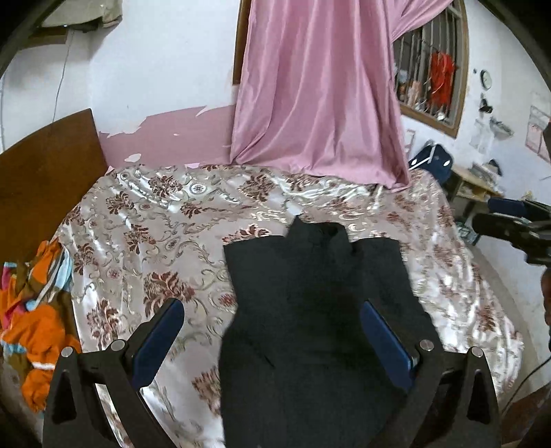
Input: does point (211, 309) sit further than 34 in away from the lens
(yes/no)
Output: no
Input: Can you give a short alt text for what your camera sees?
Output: A black garment is spread out on a bed in a room with a pink curtain.
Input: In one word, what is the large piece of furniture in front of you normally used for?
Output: Sleeping
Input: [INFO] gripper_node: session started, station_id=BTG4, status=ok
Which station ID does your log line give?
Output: The station ID in the log line is BTG4.
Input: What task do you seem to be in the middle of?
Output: Folding clothes
Input: From where the camera stands, is the large black garment at (310, 293) or the pink curtain at (320, 97) closer?
Output: large black garment
